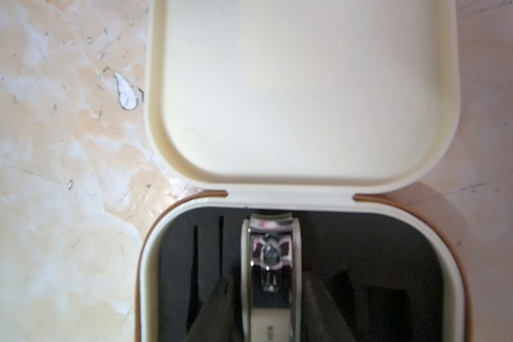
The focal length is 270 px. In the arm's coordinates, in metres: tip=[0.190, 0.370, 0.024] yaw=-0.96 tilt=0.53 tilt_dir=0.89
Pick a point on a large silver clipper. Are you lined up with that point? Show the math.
Large silver clipper: pixel (270, 255)
Going straight down, the gripper lands at: (263, 301)
Offset right in the picture ~ 0.003 m
Offset up in the picture ~ 0.016 m
Picture right, in the arm's axes = (cos(yaw), sin(yaw)) = (cos(-0.96), sin(-0.96)) = (0.574, -0.819)
Picture up, in the arm's axes = (-sin(yaw), cos(yaw)) = (0.819, 0.574)
Move = offset right * picture right + offset up * picture up = 0.003 * (0.574, -0.819) + 0.016 * (0.819, 0.574) = (0.015, 0.007) m
Goal = tip + move = (0.190, 0.370) + (0.015, 0.007) = (0.205, 0.377) m
Length of the move = sqrt(0.015**2 + 0.007**2) = 0.017 m
Lined up (within 0.02 m)? 0.017 < 0.02, so yes
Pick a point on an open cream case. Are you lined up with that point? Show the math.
Open cream case: pixel (302, 73)
Going straight down, the gripper lands at: (263, 301)
Offset right in the picture ~ 0.013 m
Offset up in the picture ~ 0.076 m
Picture right, in the arm's axes = (cos(yaw), sin(yaw)) = (cos(-0.96), sin(-0.96)) = (0.574, -0.819)
Picture up, in the arm's axes = (-sin(yaw), cos(yaw)) = (0.819, 0.574)
Move = offset right * picture right + offset up * picture up = 0.013 * (0.574, -0.819) + 0.076 * (0.819, 0.574) = (0.070, 0.033) m
Goal = tip + move = (0.190, 0.370) + (0.070, 0.033) = (0.260, 0.403) m
Length of the move = sqrt(0.070**2 + 0.033**2) = 0.077 m
Lined up (within 0.02 m)? 0.077 >= 0.02, so no
